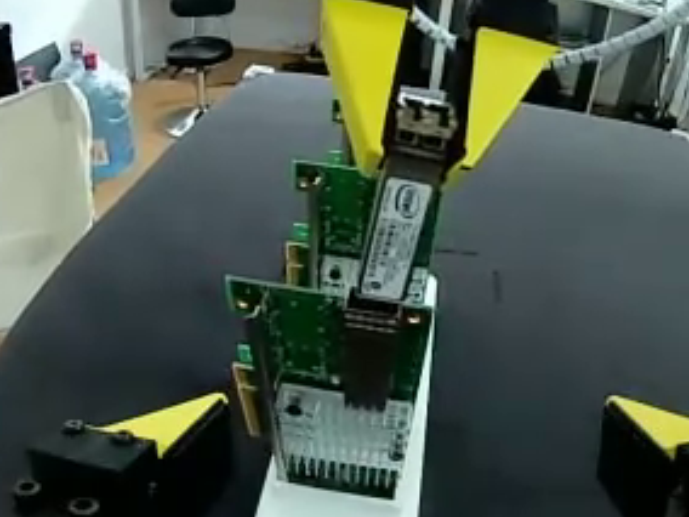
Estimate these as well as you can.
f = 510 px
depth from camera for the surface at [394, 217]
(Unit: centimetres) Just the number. 13.2
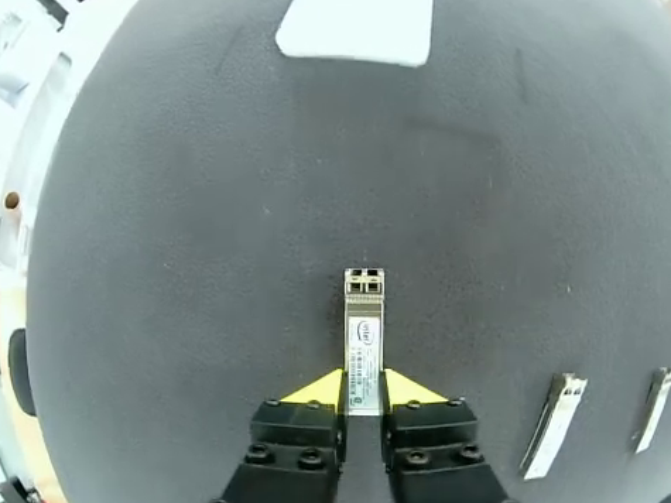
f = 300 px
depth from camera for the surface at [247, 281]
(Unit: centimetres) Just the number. 12.4
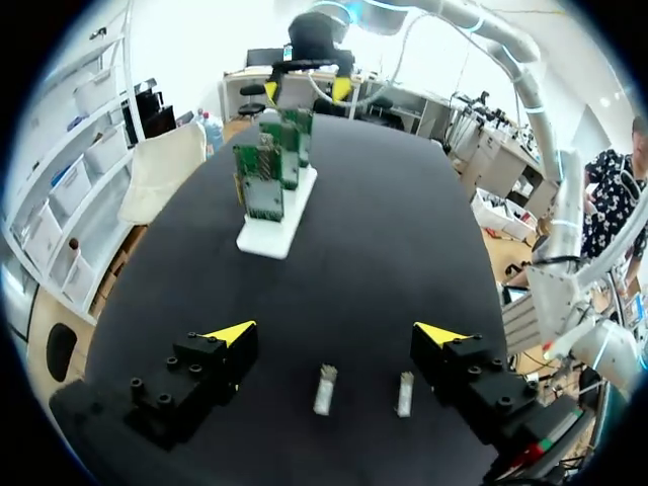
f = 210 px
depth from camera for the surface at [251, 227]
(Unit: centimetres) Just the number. 32.1
